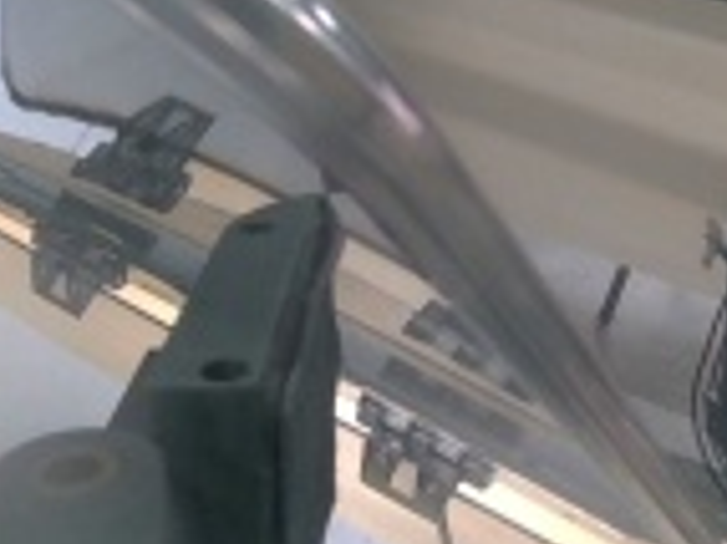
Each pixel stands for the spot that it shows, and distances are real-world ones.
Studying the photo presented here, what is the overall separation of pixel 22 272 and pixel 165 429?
209 mm

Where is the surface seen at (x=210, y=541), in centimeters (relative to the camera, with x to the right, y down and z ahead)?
(-1.0, 1.8, 7.6)

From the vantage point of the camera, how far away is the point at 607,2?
1.393 m

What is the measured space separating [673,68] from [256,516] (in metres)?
1.379

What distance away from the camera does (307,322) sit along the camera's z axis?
0.085 m

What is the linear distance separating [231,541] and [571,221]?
1499 mm

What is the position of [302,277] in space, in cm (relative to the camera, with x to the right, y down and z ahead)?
(-0.5, 0.0, 9.1)

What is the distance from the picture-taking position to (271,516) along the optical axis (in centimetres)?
7.6

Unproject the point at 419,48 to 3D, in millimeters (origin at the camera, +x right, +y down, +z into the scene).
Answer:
(84, -327, 1596)

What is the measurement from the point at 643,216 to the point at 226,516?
1.445m

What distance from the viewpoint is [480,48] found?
1536 millimetres

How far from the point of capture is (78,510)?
0.215 feet

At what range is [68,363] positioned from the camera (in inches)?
10.82

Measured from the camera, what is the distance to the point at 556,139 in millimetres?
1511

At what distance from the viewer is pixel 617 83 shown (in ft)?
4.665

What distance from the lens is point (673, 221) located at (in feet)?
4.719
